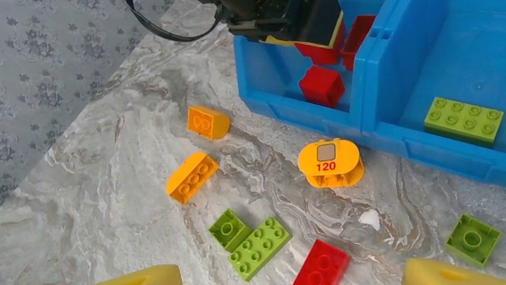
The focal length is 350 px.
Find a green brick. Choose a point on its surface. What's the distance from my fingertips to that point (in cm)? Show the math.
Where the fingertips would meet: pixel (291, 278), depth ≈ 9.3 cm
Green brick: pixel (270, 237), depth ≈ 35.4 cm
Forward = object depth - fingertip depth = 35.4 - 9.3 = 26.1 cm
Right of the fingertips ≈ -1.9 cm
Down from the fingertips ≈ 5.7 cm
Total distance = sqrt(forward^2 + right^2 + down^2) = sqrt(26.1^2 + (-1.9)^2 + 5.7^2) = 26.8 cm
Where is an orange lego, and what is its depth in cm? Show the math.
Pixel: (200, 167)
Edges: (172, 196), (208, 156)
Size in the image = sqrt((208 - 172)^2 + (196 - 156)^2) = 54 px
True size ≈ 6.3 cm
Depth = focal length * true size / size in the image = 350 * 6.3 / 54 = 40.8 cm
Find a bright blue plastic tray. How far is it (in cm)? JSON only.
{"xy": [472, 5], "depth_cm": 40.9}
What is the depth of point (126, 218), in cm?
44.2
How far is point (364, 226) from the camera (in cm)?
33.6
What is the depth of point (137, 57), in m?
0.622
